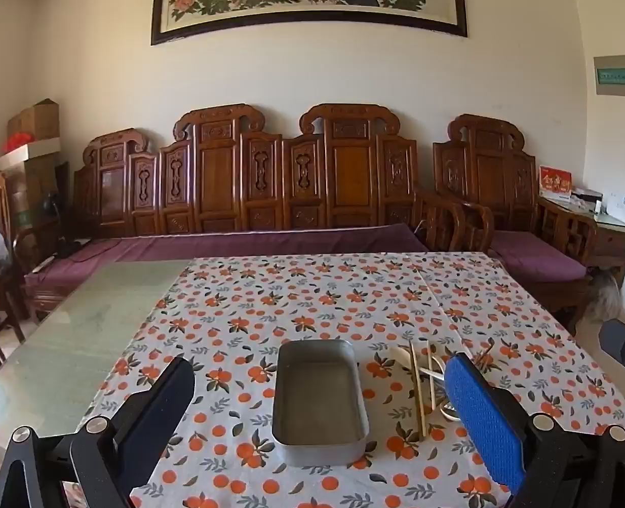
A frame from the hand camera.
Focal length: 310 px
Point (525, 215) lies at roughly 1.5 m from the camera.
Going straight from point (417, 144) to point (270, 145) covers 0.8 m.
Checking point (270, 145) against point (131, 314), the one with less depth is point (131, 314).
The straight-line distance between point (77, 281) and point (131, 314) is 0.8 m.
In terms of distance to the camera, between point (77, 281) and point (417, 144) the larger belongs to point (417, 144).
